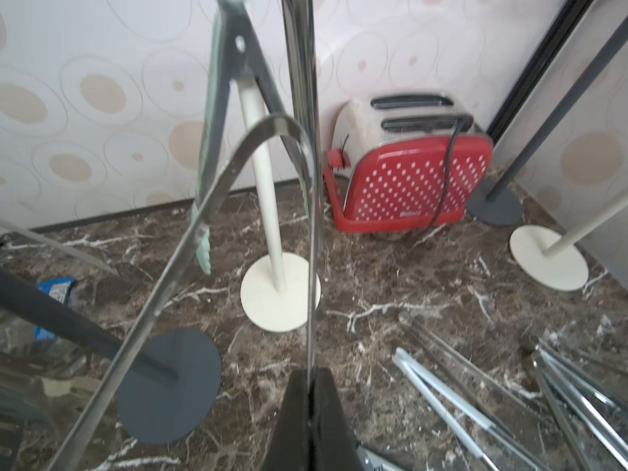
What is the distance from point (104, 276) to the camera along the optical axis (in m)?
0.46

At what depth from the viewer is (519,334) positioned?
44.3 cm

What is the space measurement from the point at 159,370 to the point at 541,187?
88.5cm

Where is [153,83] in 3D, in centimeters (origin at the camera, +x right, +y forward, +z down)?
(-25.9, 41.8, -23.0)

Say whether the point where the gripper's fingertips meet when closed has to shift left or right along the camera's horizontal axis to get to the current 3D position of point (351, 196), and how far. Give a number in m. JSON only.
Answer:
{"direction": "right", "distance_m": 0.068}

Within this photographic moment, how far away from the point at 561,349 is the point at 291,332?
436 mm

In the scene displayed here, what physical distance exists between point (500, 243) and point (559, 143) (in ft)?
0.95

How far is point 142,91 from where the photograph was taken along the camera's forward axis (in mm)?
422

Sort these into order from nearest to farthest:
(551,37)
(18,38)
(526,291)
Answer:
(18,38), (526,291), (551,37)

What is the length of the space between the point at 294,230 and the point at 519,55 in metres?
0.62

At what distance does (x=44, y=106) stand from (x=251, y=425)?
1.760 ft

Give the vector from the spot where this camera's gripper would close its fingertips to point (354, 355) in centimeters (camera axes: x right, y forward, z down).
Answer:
(6.4, 31.5, 12.4)

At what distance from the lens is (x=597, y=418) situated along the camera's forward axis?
1.202ft

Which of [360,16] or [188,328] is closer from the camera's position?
[188,328]

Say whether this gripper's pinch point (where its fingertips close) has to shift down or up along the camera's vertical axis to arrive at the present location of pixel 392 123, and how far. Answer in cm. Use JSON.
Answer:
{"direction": "up", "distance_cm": 21.8}

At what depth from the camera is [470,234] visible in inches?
21.85

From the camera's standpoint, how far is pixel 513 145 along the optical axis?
715 millimetres

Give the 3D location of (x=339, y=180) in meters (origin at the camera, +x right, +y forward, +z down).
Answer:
(0.049, 0.521, -0.101)

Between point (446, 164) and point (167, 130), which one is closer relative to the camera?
point (446, 164)

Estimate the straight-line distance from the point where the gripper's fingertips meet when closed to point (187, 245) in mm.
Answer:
66

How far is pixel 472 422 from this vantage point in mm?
369

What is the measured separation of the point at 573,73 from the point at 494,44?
0.18 metres

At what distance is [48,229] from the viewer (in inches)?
20.04

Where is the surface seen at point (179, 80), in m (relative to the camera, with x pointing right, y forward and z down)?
(-0.221, 0.427, -0.239)

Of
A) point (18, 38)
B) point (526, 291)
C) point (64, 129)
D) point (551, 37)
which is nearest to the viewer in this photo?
point (18, 38)

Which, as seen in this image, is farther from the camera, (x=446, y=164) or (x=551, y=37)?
(x=551, y=37)

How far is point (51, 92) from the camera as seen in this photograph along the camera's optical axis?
0.38 m
